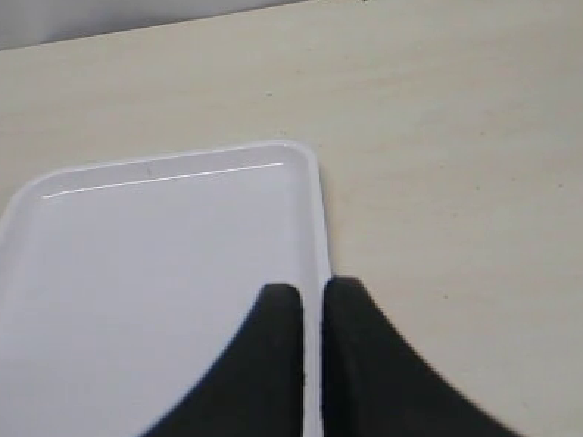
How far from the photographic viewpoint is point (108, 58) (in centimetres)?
61.8

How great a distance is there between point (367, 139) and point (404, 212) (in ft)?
0.26

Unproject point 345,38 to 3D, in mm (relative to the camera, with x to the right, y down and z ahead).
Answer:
(44, -145, 579)

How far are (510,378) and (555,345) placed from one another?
0.03 meters

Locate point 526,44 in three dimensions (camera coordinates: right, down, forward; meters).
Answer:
(0.173, -0.128, 0.530)

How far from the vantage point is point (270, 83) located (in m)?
0.54

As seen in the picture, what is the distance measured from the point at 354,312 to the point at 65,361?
287mm

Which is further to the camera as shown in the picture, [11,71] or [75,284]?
[11,71]

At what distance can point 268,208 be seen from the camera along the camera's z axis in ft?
1.41

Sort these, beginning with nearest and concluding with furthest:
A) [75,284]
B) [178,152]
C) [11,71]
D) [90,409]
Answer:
1. [90,409]
2. [75,284]
3. [178,152]
4. [11,71]

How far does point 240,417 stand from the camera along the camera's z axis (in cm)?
7.6

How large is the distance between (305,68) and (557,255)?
0.854 ft

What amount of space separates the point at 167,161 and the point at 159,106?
3.55 inches

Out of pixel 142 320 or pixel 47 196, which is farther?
pixel 47 196

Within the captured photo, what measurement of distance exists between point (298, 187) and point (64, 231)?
14.3 cm

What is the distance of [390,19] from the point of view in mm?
594

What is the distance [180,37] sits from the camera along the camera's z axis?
62.9cm

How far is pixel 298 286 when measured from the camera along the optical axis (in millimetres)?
374

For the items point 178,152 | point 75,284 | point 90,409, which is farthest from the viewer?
point 178,152

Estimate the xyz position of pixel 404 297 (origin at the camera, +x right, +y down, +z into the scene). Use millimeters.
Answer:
(54, 38, 353)

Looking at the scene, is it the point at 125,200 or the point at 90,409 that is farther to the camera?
the point at 125,200

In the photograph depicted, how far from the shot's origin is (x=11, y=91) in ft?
1.94

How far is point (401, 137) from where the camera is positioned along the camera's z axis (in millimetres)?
458
